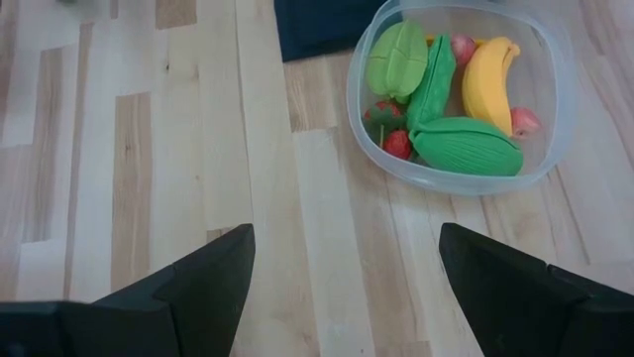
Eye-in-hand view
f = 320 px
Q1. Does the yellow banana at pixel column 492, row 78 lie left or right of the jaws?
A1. right

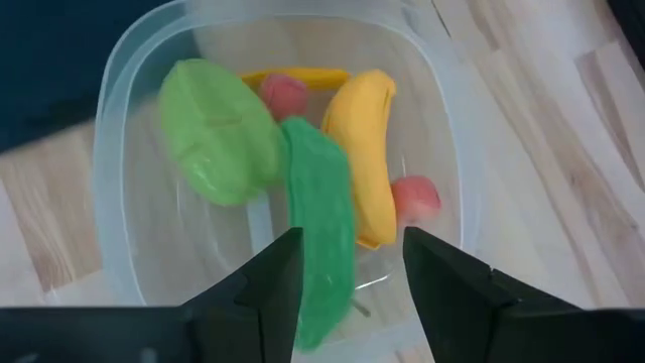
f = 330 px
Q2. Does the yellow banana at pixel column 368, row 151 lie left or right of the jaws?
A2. right

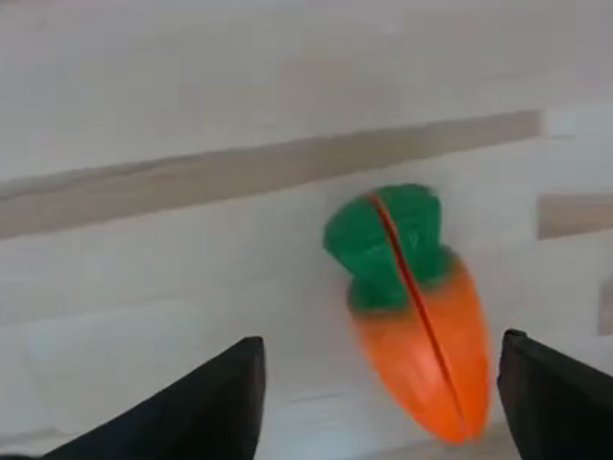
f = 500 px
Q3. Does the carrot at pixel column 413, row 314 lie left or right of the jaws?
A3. right

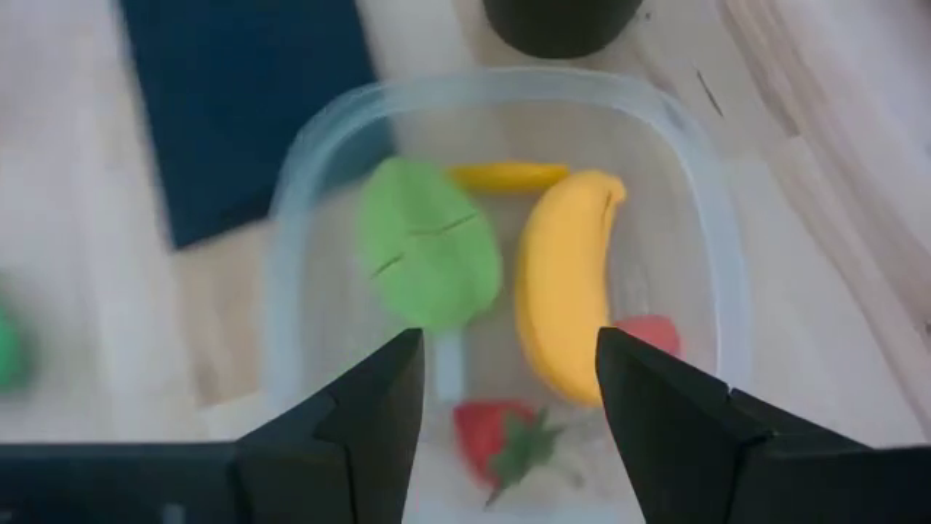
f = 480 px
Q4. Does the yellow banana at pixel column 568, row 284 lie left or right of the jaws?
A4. right

